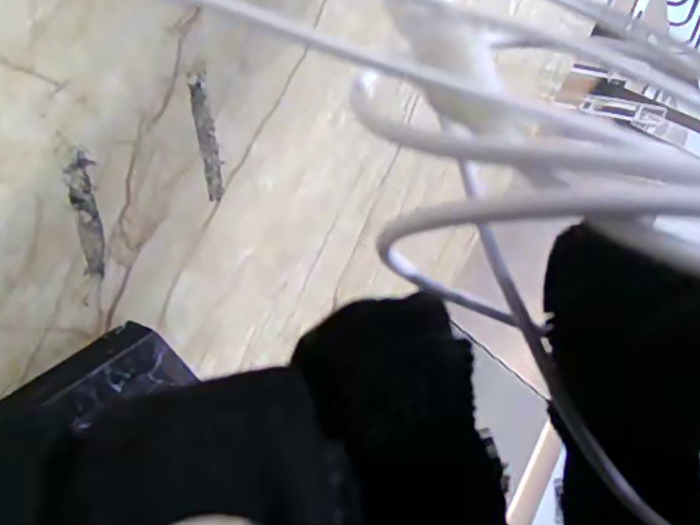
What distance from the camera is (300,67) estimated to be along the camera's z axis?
0.301 meters

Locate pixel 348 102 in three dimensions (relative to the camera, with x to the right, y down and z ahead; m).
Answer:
(0.001, -0.072, 0.340)

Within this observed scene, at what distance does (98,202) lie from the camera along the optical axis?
9.07 inches

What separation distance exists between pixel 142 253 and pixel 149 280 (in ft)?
0.038

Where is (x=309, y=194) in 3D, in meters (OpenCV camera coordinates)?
(-0.016, -0.030, 0.341)

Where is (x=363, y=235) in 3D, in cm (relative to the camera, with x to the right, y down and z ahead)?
(0.9, -1.5, 40.8)

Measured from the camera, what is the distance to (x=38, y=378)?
229 millimetres

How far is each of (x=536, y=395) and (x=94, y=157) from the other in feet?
1.454

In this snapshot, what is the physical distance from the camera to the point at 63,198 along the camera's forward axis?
0.218 metres

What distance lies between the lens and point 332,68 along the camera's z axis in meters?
0.323

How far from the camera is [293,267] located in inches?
13.77

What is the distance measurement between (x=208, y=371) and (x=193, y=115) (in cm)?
11.1

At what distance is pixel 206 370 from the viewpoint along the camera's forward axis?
0.313 metres

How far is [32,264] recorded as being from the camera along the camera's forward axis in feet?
0.707

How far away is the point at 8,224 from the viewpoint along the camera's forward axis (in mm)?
204
